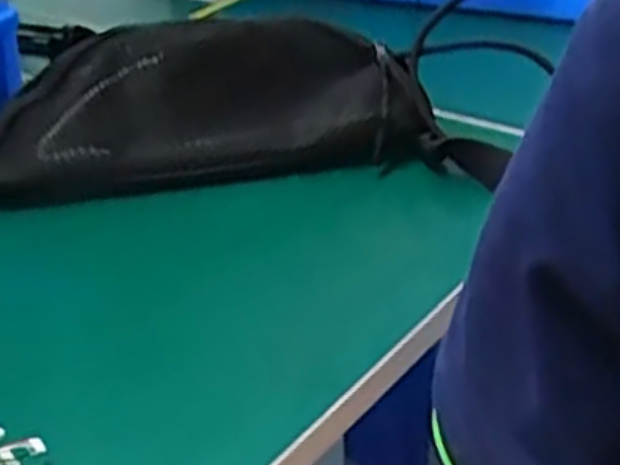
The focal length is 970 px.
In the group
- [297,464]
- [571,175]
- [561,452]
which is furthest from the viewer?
[297,464]

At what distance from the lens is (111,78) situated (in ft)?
2.121

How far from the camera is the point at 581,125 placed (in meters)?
0.271

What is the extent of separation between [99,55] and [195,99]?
75mm

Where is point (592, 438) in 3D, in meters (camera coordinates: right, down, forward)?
(0.087, 0.064, 0.303)

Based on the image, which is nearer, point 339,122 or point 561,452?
point 561,452

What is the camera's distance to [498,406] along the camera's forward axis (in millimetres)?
326

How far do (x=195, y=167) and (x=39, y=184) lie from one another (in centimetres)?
9.9

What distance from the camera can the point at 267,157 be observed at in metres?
0.585

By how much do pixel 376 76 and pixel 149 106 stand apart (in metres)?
0.145

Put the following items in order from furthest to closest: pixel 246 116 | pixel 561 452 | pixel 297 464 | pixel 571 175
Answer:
pixel 246 116, pixel 297 464, pixel 561 452, pixel 571 175

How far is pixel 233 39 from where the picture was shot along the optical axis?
0.590 m

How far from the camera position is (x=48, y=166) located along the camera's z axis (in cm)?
59.5

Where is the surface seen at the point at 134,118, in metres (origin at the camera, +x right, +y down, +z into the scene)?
(-0.116, -0.075, 0.638)

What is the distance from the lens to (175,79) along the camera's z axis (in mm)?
584

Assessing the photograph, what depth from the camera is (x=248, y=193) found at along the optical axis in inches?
23.10

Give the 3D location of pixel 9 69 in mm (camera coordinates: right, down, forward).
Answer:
(-228, -124, 727)

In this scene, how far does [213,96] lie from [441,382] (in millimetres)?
279

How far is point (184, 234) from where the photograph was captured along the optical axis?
1.934ft

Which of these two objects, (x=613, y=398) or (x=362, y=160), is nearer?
(x=613, y=398)

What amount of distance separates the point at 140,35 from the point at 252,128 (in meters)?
0.092

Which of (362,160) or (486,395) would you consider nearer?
(486,395)
